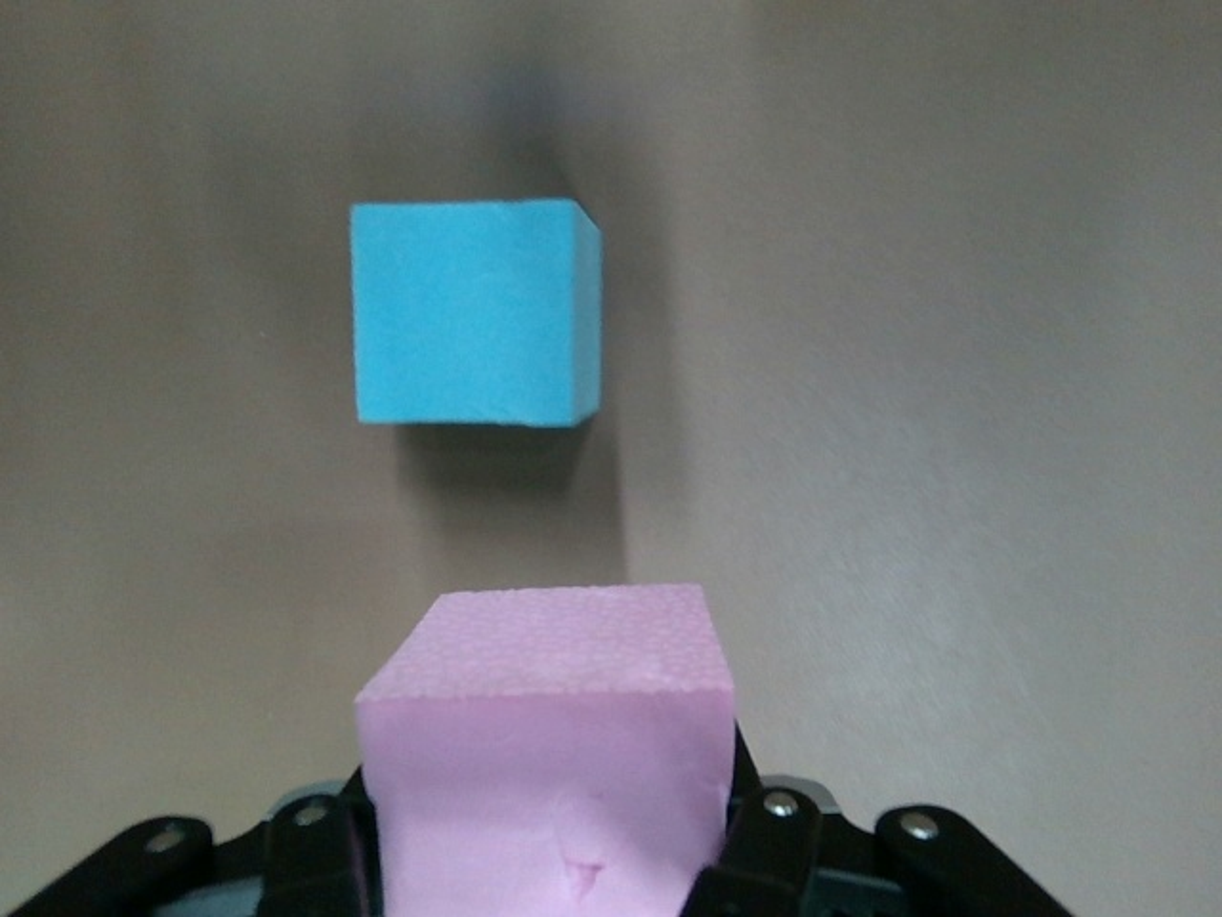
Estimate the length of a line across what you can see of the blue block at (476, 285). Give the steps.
True size ≈ 5.7 cm
Opposite edges: (476, 203), (476, 423)
Size in the image = 423 - 203 = 220 px
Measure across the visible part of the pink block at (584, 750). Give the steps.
True size ≈ 5.5 cm
Opposite edges: (363, 750), (732, 750)
Size in the image = 732 - 363 = 369 px
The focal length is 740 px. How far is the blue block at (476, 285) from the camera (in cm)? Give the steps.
Distance = focal length × true size / size in the image = 740 × 5.7 / 220 = 19.2 cm
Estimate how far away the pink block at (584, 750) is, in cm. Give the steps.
Distance = focal length × true size / size in the image = 740 × 5.5 / 369 = 11.0 cm
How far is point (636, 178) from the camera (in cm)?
24.4
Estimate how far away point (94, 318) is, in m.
0.270
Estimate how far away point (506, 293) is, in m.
0.194
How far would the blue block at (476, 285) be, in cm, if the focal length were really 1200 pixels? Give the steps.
Distance = focal length × true size / size in the image = 1200 × 5.7 / 220 = 31.1 cm
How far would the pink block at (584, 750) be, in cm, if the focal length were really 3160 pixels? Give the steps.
Distance = focal length × true size / size in the image = 3160 × 5.5 / 369 = 47.1 cm
